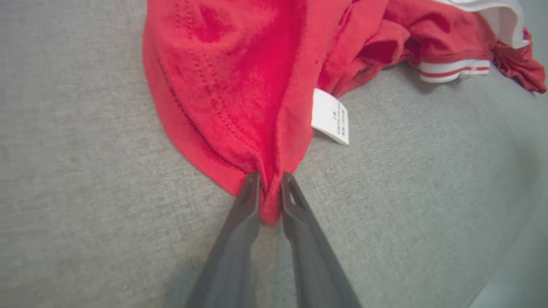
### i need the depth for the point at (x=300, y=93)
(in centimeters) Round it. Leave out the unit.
10

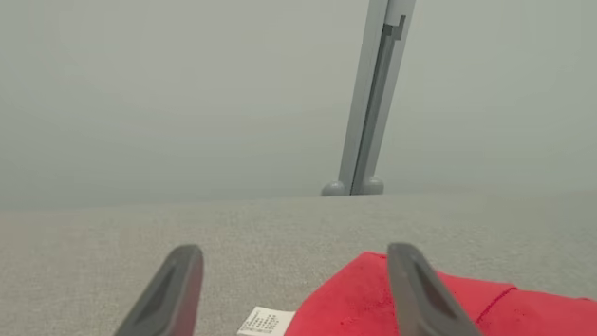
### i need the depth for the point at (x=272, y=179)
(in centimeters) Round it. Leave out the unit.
75

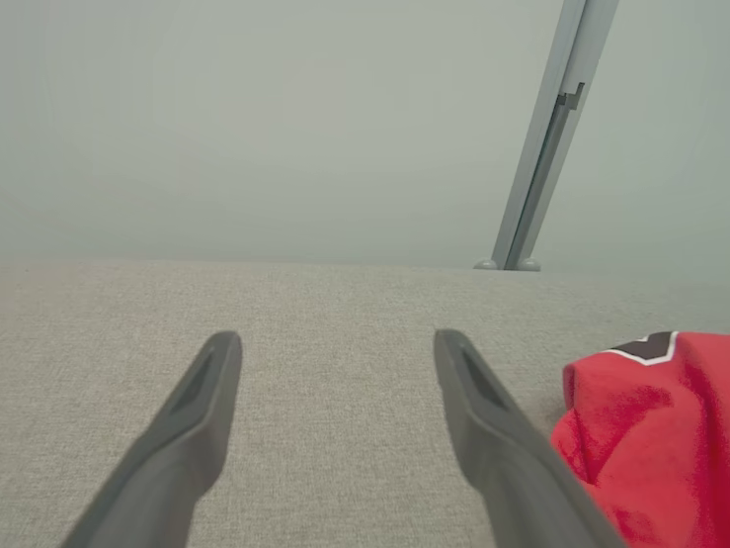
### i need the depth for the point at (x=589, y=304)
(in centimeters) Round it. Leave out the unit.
40

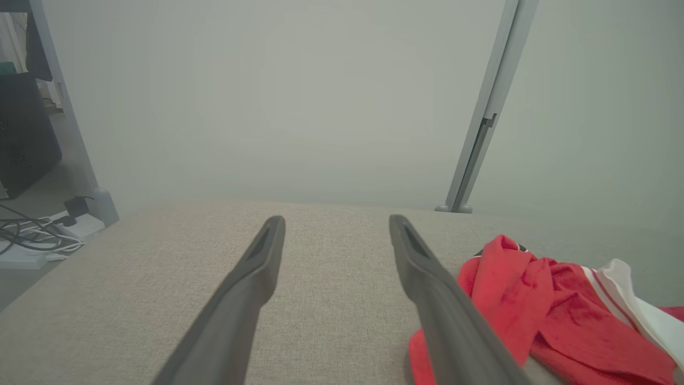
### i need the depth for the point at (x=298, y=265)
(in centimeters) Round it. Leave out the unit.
30

